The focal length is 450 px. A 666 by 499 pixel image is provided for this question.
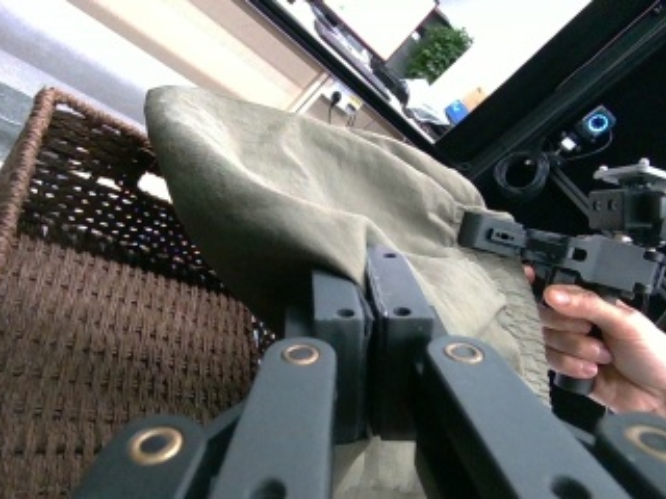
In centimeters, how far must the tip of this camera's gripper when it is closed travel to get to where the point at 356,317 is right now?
3.2

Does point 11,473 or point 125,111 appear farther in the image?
point 125,111

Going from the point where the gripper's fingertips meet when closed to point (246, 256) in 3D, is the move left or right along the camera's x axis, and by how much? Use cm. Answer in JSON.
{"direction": "left", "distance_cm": 2.9}

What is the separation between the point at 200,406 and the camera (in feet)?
1.18

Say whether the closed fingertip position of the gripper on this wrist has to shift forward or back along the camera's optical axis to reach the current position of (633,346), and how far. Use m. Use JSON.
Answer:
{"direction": "forward", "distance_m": 0.183}

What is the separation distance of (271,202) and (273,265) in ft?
0.05

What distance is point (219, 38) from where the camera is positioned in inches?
60.88

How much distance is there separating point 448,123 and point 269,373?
2331 mm

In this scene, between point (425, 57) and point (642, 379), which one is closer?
point (642, 379)

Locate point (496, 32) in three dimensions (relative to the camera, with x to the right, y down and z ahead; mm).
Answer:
(970, -1296, 2713)

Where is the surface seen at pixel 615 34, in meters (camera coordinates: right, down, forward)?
(0.827, -0.634, 1.349)

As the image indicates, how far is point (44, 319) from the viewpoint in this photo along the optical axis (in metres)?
0.31

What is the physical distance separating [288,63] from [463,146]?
71.4 centimetres

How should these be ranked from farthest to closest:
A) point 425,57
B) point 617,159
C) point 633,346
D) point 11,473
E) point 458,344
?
point 425,57 → point 617,159 → point 633,346 → point 11,473 → point 458,344

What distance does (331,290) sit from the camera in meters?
0.09

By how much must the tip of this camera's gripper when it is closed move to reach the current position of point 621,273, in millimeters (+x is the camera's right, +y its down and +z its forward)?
(178, 8, 179)

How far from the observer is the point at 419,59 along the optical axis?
3179mm

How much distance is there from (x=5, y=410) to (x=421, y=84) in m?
2.46

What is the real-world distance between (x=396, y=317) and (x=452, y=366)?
16 mm

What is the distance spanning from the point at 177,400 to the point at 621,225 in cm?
34.5

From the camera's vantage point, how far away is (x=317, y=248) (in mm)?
103

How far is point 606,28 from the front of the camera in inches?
52.60

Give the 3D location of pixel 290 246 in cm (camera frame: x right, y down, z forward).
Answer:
(-1.0, -0.1, 10.6)

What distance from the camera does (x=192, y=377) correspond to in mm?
372

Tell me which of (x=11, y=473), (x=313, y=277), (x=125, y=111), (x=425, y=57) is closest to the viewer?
(x=313, y=277)

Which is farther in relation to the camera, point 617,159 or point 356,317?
point 617,159

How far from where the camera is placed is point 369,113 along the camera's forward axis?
1.87m
